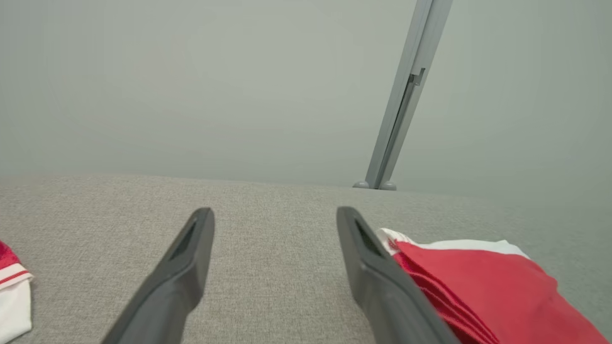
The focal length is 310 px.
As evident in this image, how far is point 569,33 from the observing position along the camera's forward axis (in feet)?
2.17

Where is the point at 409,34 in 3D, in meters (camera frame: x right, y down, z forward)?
(0.198, -0.263, 0.622)

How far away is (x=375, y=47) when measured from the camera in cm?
62.2

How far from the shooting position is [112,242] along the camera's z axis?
246 millimetres

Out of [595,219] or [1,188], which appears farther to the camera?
[595,219]

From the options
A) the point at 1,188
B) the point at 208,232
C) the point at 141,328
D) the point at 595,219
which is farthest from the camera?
the point at 595,219

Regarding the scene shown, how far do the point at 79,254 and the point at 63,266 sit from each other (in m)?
0.01

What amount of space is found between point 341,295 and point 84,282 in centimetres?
18.9

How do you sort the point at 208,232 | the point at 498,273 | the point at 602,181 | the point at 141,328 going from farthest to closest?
the point at 602,181
the point at 498,273
the point at 208,232
the point at 141,328

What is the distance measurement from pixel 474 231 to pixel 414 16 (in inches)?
17.32

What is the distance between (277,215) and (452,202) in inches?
9.94

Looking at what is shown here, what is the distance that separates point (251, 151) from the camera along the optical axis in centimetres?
67.3

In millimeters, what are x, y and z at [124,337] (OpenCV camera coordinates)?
(-35, 32, 55)

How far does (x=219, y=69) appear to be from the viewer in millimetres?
592

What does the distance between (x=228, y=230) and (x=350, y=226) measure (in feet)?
0.70

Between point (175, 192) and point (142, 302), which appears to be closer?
point (142, 302)

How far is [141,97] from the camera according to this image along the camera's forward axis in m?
0.59

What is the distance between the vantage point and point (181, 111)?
612mm

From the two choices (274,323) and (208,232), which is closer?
(208,232)

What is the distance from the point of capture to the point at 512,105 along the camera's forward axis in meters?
0.72

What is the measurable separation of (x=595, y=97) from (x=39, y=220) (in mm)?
1044

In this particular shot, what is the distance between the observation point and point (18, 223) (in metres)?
0.25

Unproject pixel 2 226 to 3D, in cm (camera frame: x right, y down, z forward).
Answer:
(-27.1, 4.7, 24.6)
